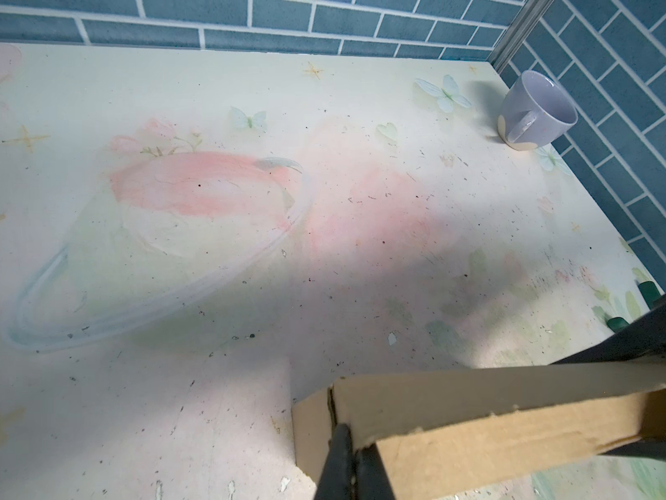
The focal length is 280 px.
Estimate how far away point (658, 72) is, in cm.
48.4
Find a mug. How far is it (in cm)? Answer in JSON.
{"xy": [538, 110], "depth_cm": 43.7}
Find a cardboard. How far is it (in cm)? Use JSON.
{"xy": [585, 410], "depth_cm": 13.1}
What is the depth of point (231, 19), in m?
0.38
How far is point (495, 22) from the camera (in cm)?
59.2
